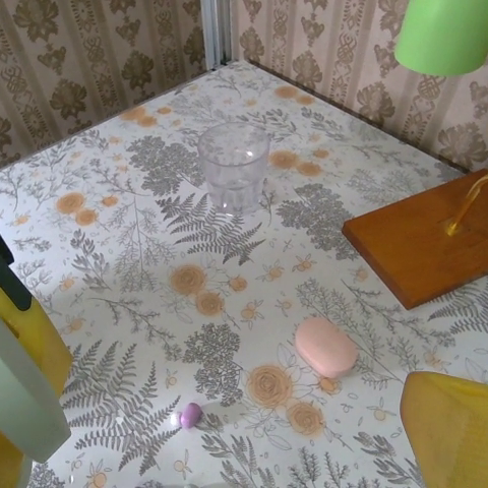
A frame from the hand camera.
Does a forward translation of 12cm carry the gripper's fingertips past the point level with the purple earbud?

No

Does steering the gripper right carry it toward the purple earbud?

No

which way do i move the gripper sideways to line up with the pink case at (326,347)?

right

